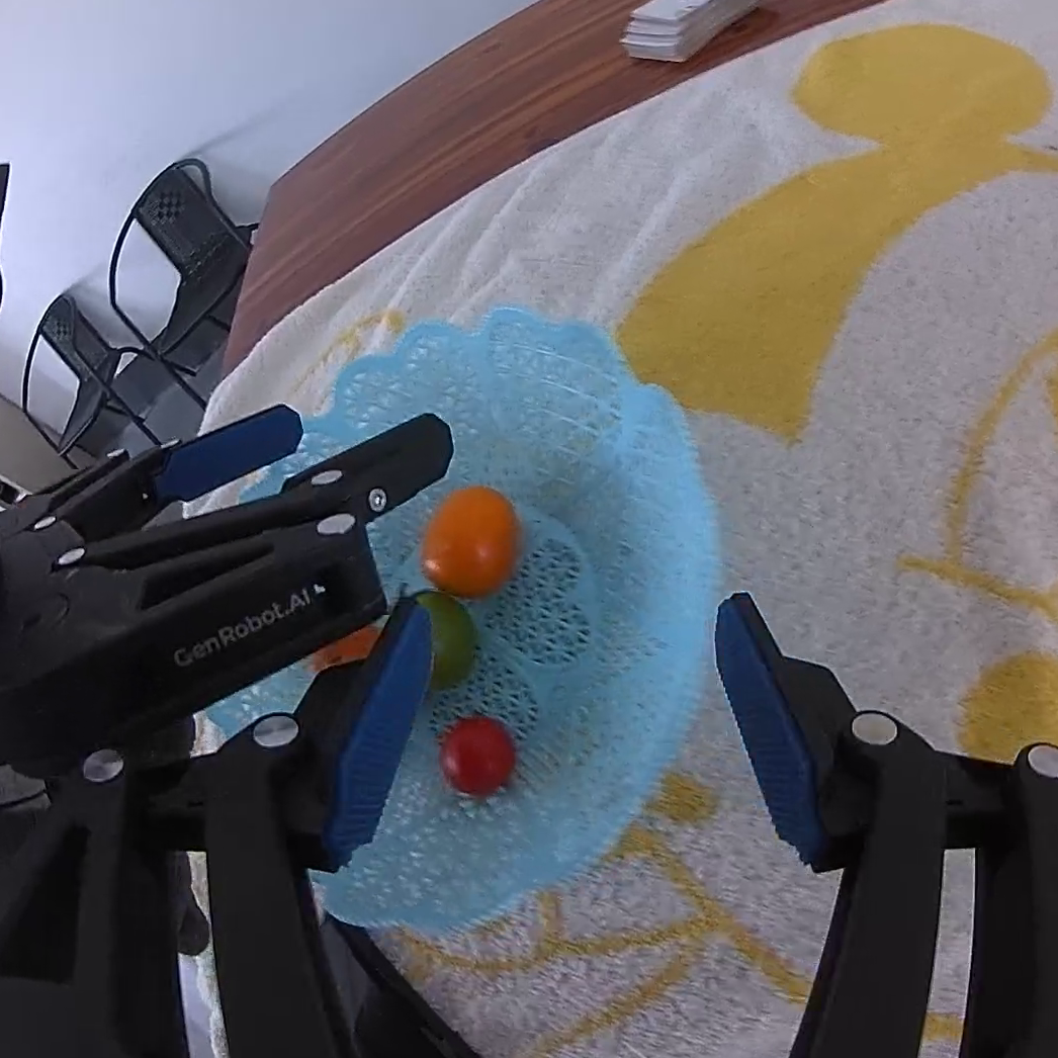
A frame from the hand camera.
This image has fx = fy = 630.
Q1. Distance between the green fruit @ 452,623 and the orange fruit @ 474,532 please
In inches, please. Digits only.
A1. 1.3

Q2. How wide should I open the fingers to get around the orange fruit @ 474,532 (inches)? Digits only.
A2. 1.3

